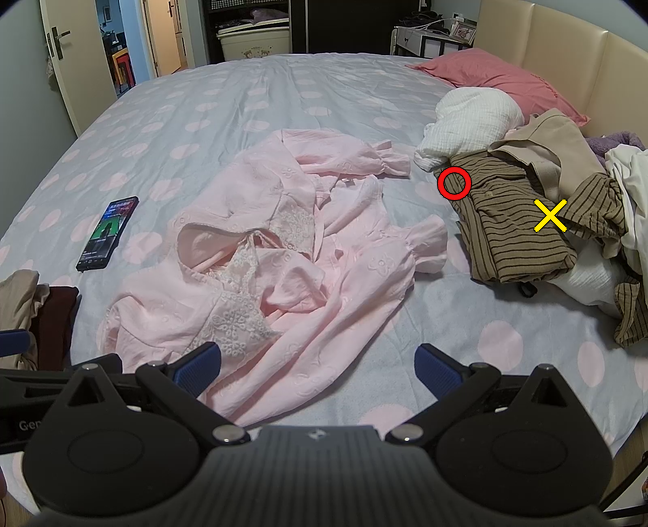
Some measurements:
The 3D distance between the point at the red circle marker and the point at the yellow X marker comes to 20 centimeters.
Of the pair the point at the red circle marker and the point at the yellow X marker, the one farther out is the point at the red circle marker.
